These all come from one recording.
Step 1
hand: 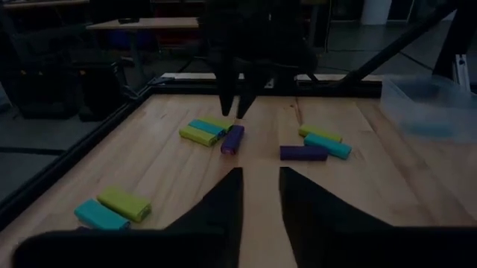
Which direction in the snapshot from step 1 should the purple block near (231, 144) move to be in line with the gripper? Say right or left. right
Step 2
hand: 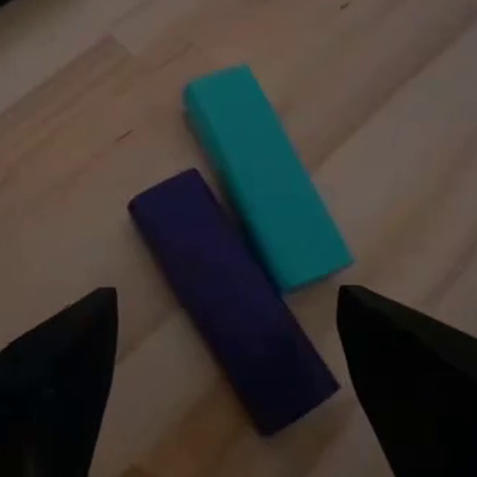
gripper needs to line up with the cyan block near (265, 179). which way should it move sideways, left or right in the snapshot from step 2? right
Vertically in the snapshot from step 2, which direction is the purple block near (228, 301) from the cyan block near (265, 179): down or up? down
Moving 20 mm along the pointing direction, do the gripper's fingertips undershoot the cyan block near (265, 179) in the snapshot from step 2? yep
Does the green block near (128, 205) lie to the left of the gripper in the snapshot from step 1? yep
